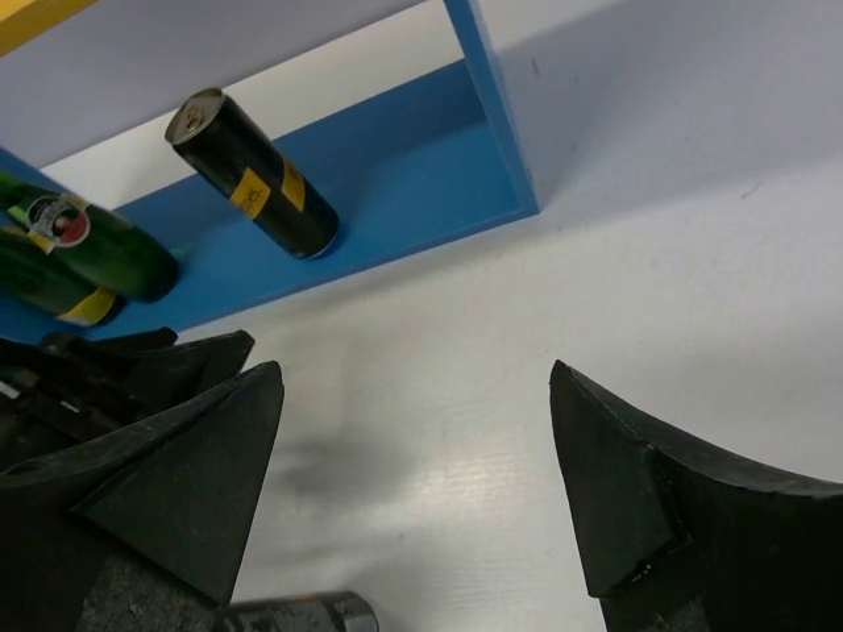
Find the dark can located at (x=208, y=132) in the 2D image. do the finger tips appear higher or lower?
lower
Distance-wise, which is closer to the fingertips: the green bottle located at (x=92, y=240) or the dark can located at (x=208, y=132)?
the dark can
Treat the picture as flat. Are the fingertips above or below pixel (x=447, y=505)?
above
